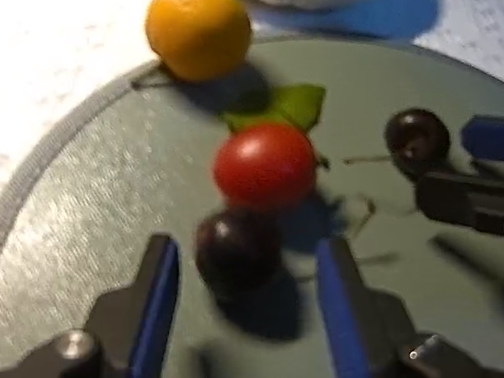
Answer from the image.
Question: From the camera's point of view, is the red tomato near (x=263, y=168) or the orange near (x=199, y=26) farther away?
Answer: The orange.

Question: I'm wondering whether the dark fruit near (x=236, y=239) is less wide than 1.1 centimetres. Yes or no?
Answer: No.

